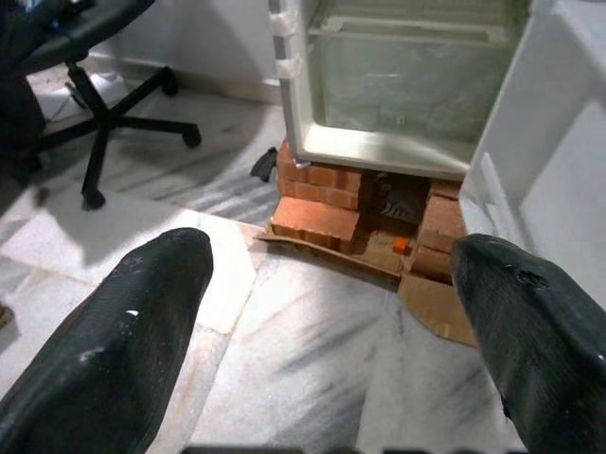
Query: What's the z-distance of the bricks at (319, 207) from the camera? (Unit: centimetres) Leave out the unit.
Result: 93.8
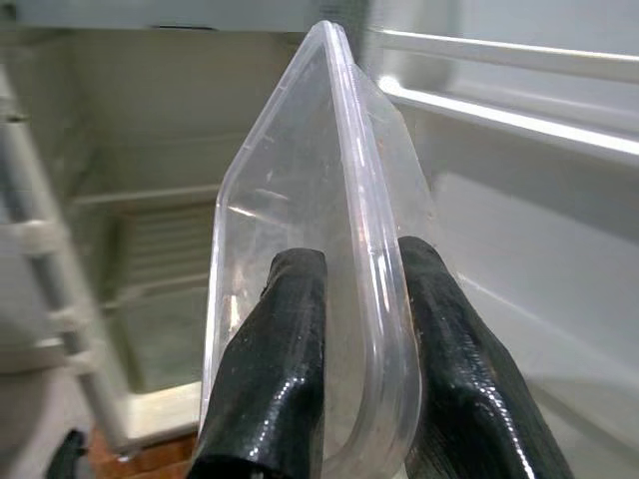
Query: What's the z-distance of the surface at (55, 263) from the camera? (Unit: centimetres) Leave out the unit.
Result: 48.7
